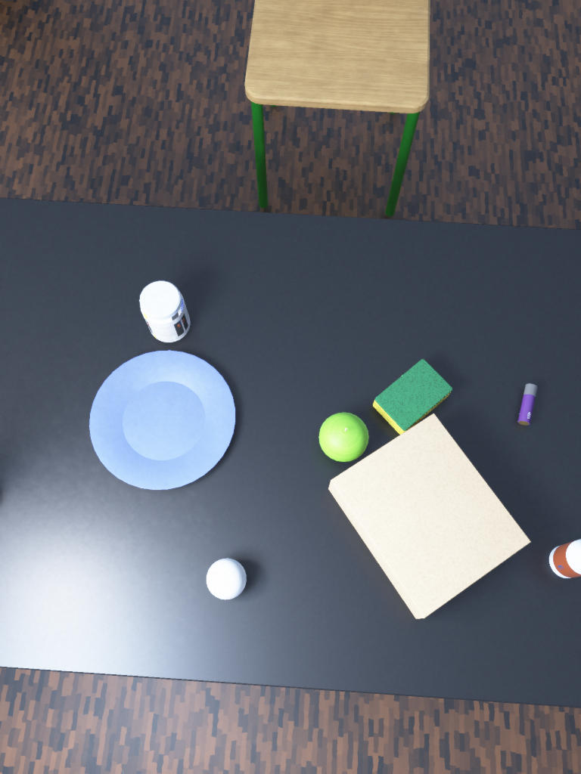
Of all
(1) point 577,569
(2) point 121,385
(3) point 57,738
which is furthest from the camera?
(3) point 57,738

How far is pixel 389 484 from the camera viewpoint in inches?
38.45

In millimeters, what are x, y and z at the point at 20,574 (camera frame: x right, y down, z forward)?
(-398, 276, 999)

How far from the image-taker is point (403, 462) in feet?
3.24

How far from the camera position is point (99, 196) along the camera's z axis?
80.73 inches

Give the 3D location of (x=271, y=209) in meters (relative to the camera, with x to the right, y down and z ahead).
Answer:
(-0.058, -0.532, 2.036)

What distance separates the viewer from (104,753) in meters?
1.55

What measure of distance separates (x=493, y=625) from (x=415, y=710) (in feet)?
2.39

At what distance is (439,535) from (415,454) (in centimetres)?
11.9

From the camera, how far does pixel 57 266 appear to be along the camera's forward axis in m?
1.17

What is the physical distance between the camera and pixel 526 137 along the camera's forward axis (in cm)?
212.5

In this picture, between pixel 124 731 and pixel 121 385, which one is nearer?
pixel 121 385

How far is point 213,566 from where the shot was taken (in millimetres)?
959

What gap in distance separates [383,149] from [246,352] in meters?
1.26

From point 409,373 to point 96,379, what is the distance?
0.50 m

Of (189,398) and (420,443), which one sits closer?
(420,443)

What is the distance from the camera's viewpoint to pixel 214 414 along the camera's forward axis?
1.07m
